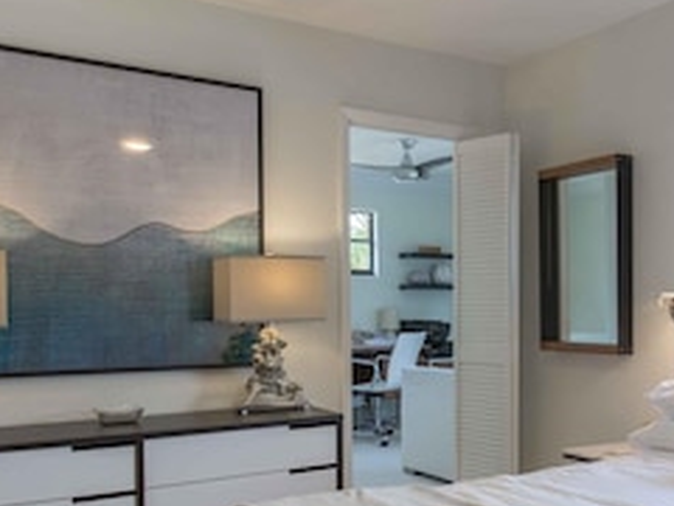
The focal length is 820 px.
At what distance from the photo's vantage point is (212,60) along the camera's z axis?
4299mm

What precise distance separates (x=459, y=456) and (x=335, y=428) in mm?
1238

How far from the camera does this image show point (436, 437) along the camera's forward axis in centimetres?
562

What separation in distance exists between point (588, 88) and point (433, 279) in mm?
5000

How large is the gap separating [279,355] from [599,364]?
170cm

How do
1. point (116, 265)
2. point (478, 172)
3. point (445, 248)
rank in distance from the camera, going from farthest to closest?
point (445, 248), point (478, 172), point (116, 265)

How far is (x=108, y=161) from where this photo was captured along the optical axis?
4.02 m

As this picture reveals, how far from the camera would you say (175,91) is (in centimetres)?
417

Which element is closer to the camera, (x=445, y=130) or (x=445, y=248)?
(x=445, y=130)

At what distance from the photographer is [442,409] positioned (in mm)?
5562

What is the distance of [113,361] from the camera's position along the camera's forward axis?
3.95 m

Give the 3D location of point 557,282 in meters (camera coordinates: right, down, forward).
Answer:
(1.28, 0.17, 4.58)

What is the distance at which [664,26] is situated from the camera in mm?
3918

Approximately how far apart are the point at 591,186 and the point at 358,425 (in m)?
4.71

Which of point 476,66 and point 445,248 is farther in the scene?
point 445,248

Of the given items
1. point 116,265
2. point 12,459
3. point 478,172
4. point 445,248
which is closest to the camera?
point 12,459

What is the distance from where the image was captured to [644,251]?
3999mm

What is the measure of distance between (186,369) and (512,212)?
6.35 feet

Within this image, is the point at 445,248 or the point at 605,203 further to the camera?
the point at 445,248

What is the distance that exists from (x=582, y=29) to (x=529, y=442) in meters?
2.38

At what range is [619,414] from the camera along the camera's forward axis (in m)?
4.09

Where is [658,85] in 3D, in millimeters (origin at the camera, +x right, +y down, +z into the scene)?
(1613, -836, 3949)

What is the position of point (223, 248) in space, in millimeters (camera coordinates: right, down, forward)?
(-507, -4, 4211)
